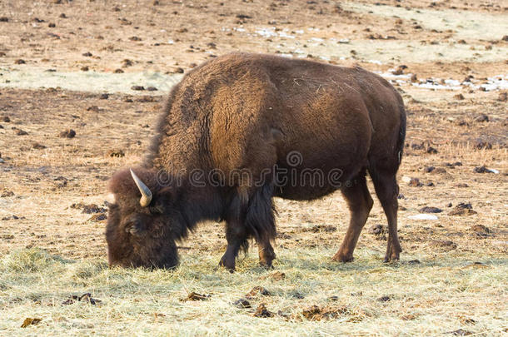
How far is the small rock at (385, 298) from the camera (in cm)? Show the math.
Endpoints: (377, 300), (391, 297)
Real size ≈ 12.4 cm
Size in pixels = √((391 − 377)² + (300 − 297)²) = 14 px
Focal length ≈ 1360 px
Depth = focal length × real size / size in pixels = 1360 × 12.4 / 14 = 1204.6 cm
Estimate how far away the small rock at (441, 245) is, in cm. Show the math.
Endpoints: (430, 242), (457, 246)
Real size ≈ 33.7 cm
Size in pixels = √((457 − 430)² + (246 − 242)²) = 27 px
Depth = focal length × real size / size in pixels = 1360 × 33.7 / 27 = 1697.5 cm
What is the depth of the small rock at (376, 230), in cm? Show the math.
Endpoints: (369, 229), (386, 229)
Real size ≈ 24.6 cm
Size in pixels = 386 − 369 = 17 px
Depth = focal length × real size / size in pixels = 1360 × 24.6 / 17 = 1968.0 cm
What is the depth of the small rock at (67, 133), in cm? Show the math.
Endpoints: (60, 132), (76, 134)
Real size ≈ 35.2 cm
Size in pixels = √((76 − 60)² + (134 − 132)²) = 16 px
Depth = focal length × real size / size in pixels = 1360 × 35.2 / 16 = 2992.0 cm
